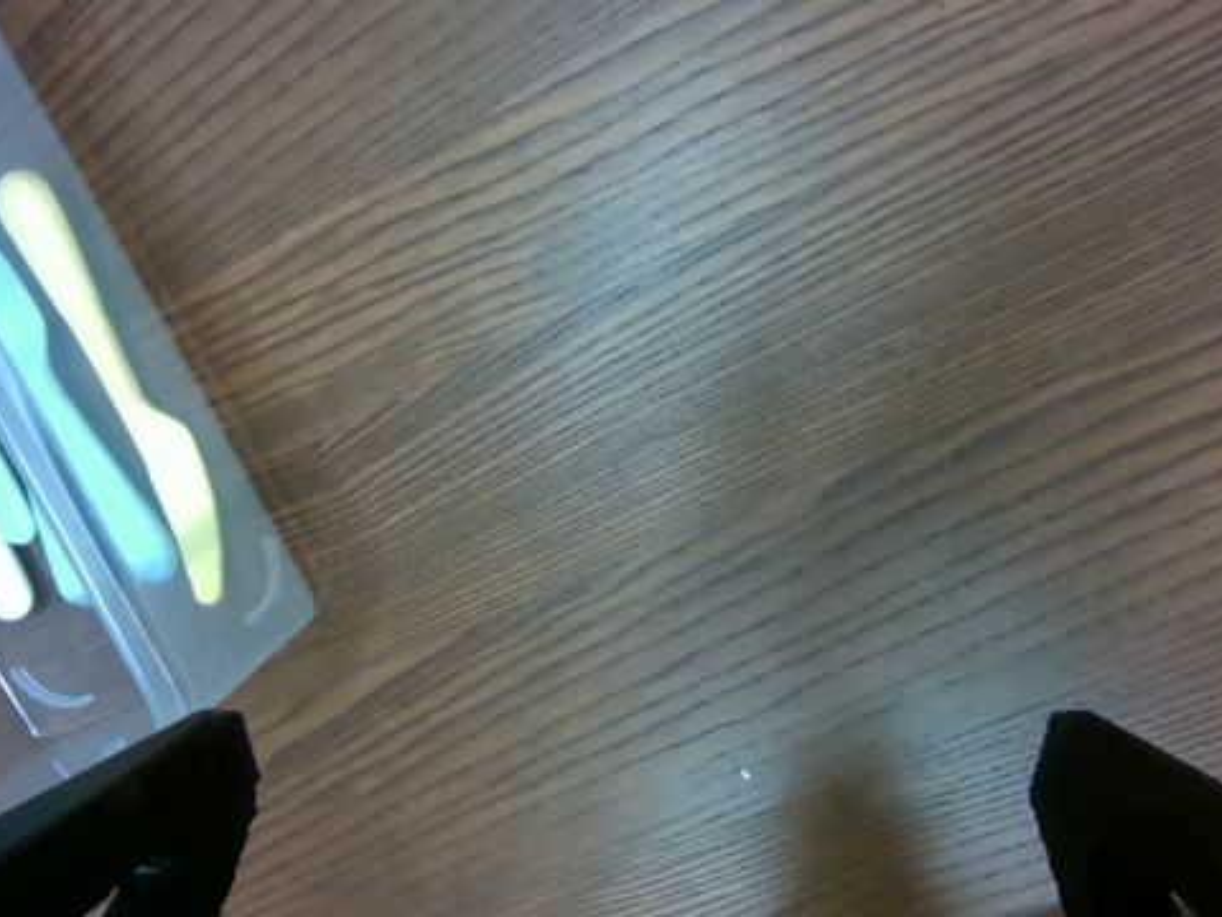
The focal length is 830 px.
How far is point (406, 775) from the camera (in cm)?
33.9
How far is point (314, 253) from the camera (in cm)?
30.3
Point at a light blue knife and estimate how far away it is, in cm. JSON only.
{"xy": [143, 543], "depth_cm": 32.6}
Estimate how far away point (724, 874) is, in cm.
32.3
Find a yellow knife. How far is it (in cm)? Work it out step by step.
Position in the image: (24, 199)
Edge pixels: (15, 170), (224, 576)
Size in the image = √((224 - 15)² + (576 - 170)²) = 457 px
True size ≈ 16.9 cm
Depth = focal length × true size / size in the image = 830 × 16.9 / 457 = 30.7 cm
